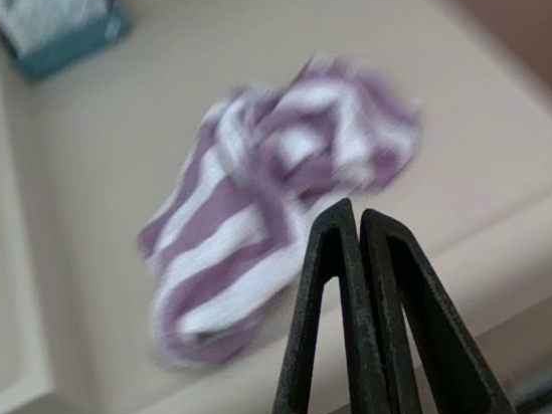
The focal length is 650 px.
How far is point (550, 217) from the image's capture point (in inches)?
16.14

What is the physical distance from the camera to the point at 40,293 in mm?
433

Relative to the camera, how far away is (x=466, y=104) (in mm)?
482

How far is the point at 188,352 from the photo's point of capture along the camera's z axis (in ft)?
1.265

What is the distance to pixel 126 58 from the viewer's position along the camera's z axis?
63.8cm

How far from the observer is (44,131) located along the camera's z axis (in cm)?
61.0

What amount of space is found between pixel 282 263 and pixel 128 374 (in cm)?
12.9

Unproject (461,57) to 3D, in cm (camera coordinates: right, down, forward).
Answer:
(14.6, -11.7, 51.1)

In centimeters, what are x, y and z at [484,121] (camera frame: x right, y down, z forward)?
(15.2, -6.2, 46.8)

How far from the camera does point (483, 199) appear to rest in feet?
1.409

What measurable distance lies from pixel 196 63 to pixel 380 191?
0.770ft

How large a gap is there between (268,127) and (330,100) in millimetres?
45

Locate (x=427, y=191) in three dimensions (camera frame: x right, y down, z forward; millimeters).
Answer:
(106, -11, 447)

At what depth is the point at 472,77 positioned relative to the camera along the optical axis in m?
0.496

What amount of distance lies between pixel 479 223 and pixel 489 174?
0.134 feet

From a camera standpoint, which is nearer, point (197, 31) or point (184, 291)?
point (184, 291)

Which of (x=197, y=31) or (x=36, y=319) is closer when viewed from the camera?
(x=36, y=319)

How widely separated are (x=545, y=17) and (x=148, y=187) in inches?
26.45

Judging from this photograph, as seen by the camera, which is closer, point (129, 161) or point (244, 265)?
point (244, 265)

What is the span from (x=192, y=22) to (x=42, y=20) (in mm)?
136

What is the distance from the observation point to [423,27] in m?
0.543
